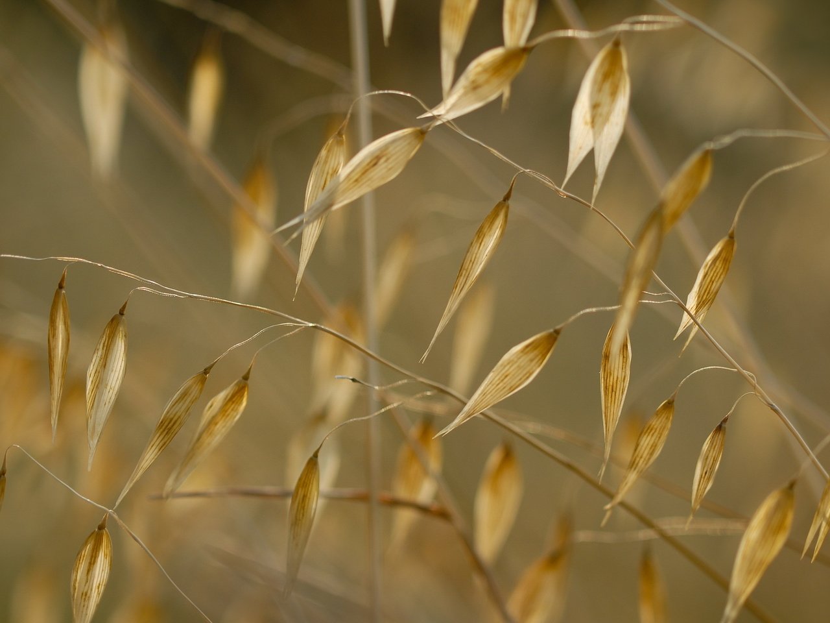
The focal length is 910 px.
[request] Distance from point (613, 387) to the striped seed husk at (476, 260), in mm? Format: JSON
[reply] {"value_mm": 22}
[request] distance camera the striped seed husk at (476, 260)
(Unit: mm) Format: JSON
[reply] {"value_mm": 105}
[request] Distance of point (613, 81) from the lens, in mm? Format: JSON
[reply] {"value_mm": 103}
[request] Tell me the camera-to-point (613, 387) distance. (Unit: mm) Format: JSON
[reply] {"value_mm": 106}
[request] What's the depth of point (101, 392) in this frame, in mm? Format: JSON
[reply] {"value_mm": 110}
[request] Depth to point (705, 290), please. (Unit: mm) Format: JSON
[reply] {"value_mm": 105}
